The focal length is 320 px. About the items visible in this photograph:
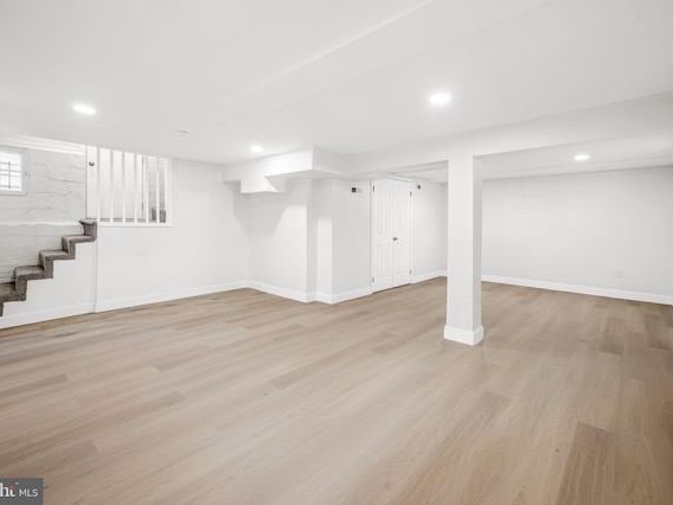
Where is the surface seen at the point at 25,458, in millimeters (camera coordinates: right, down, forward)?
(-1657, 1096, 1741)

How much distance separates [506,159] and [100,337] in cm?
556

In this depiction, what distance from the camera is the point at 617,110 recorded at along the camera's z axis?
257 centimetres

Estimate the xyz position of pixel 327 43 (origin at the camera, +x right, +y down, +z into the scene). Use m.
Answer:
(-0.05, -1.23, 1.89)

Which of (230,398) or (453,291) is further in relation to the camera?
(453,291)

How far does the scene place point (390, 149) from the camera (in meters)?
4.12

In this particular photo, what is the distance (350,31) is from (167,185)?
4.53m

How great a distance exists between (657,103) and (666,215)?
3.87 meters

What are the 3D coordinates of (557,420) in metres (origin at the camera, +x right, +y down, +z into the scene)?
(1.44, 1.09, 2.08)

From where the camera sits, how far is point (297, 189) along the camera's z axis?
5.39 metres

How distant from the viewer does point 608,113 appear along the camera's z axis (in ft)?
8.55

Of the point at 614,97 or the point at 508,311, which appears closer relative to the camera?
the point at 614,97

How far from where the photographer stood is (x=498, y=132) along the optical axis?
3.16 metres

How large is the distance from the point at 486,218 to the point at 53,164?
24.8ft

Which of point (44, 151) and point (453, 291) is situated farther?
point (44, 151)

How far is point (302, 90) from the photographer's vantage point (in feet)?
8.08

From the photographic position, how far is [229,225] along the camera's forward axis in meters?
6.13

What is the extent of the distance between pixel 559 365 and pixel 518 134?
7.09ft

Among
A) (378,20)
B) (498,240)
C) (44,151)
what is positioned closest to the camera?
(378,20)

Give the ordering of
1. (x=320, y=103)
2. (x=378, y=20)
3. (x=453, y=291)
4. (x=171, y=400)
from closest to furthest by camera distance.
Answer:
1. (x=378, y=20)
2. (x=171, y=400)
3. (x=320, y=103)
4. (x=453, y=291)

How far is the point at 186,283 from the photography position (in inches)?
220

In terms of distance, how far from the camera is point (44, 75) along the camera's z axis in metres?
2.36

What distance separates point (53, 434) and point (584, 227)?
7.40m
